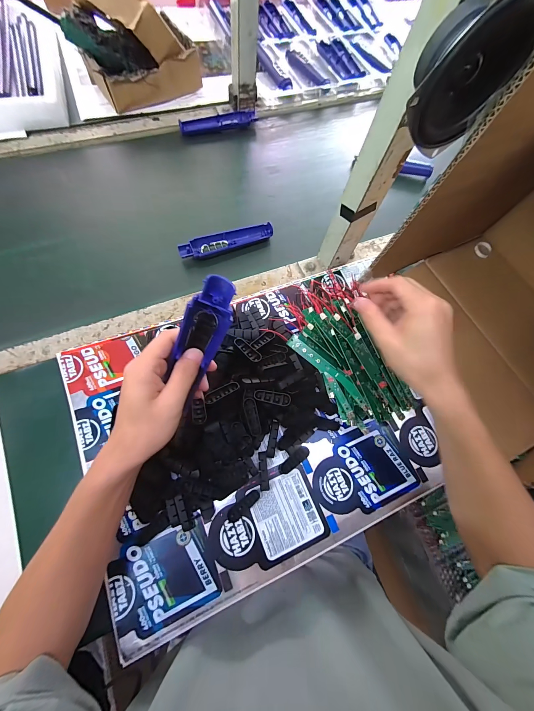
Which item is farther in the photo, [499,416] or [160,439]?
[499,416]

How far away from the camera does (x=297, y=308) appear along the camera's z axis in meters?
0.467

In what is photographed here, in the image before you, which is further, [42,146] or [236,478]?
[42,146]

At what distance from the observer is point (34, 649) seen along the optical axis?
9.72 inches

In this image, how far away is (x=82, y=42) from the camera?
1.734 ft

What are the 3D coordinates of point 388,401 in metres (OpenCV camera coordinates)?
(0.170, 0.064, 0.388)

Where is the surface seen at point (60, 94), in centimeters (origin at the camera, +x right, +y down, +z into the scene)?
(-41.6, -52.8, 56.0)

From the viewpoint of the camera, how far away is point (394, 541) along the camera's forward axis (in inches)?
27.53

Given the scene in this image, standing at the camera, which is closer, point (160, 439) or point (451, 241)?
point (160, 439)

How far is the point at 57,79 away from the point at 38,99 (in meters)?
0.074

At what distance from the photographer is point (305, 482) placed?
1.235 ft

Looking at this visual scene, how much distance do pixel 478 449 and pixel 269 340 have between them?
27.3 cm

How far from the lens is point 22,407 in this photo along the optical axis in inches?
14.86

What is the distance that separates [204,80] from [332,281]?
0.572m

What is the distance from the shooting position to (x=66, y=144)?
556mm

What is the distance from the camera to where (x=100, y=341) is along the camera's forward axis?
40.9cm

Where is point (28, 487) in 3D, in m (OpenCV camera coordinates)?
(-0.308, 0.171, 0.359)

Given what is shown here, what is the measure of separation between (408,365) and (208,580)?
1.102ft

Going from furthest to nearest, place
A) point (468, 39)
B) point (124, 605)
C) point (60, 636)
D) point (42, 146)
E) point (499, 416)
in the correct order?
point (42, 146) → point (499, 416) → point (124, 605) → point (60, 636) → point (468, 39)

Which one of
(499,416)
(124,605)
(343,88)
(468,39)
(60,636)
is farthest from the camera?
(343,88)

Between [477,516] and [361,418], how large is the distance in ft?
0.536

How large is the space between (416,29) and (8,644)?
63.3 cm

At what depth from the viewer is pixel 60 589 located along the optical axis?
259 millimetres
